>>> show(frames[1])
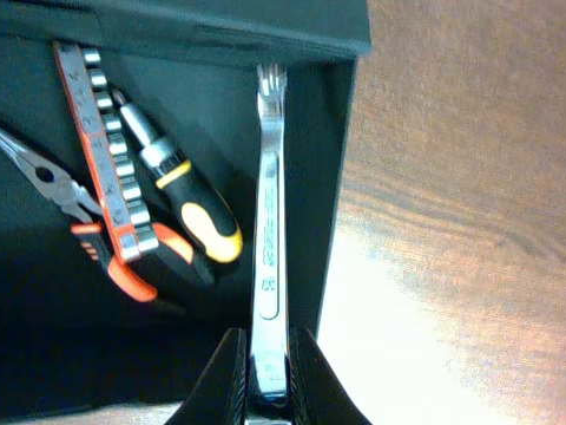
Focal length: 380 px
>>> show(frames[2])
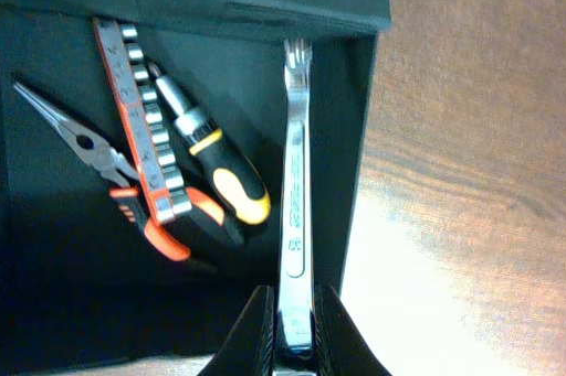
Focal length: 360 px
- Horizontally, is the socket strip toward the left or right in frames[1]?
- Left
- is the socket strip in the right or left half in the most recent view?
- Left
